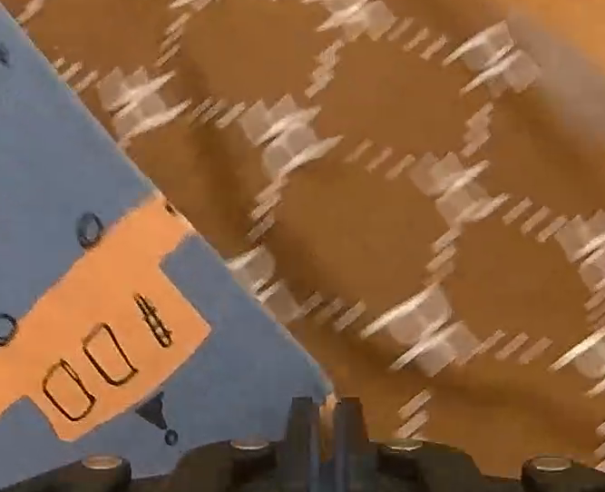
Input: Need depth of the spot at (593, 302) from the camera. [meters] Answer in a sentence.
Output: The depth of the spot at (593, 302) is 0.256 m.
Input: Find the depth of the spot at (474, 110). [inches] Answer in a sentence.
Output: From where the picture was taken, the spot at (474, 110) is about 11.5 in away.
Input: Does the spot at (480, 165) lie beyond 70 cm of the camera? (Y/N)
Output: N.
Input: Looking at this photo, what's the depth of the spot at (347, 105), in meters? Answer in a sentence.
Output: The depth of the spot at (347, 105) is 0.286 m.
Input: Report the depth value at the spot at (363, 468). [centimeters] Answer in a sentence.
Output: Looking through the camera, the spot at (363, 468) is about 9.9 cm away.
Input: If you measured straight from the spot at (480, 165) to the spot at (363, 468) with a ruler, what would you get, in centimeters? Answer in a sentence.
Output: A string stretched from the spot at (480, 165) to the spot at (363, 468) would measure 20.7 cm.
